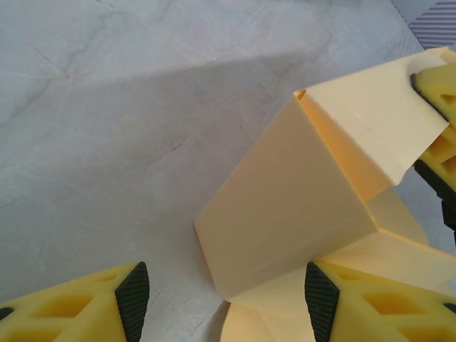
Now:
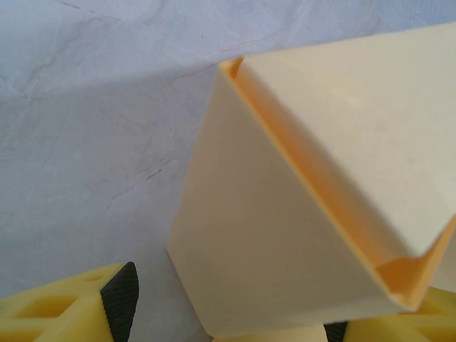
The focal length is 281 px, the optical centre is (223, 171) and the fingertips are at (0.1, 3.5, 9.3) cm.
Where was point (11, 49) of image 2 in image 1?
[50, 34]
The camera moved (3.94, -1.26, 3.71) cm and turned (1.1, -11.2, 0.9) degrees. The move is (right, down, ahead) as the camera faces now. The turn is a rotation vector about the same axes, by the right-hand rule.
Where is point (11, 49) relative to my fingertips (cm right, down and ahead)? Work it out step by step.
Match in image 1: (50, 34)
Lens distortion: small
Corrected for the turn = (50, 34) rotated by (-1.1, 11.2, -0.9) degrees = (118, 55)
Disparity in x = 118 − 11 = 107 px
Pixels from centre = 118 − 223 = -105 px
Depth = (focal length × move right − pixels from centre × move ahead) / disparity = (281 × 3.94 − (-105) × 3.71) / 107 = (1107.14 − (-389.55)) / 107 = 1496.69 / 107 = 14.0 cm
Right of the camera ≈ -10.8 cm
Down from the camera ≈ -6.2 cm
From the fingertips = (right, down, depth) − fingertips = (-10.8, -6.2, 14.0) − (0.1, 3.5, 9.3) = (-10.9, -9.7, 4.7) cm
Between the fingers? no
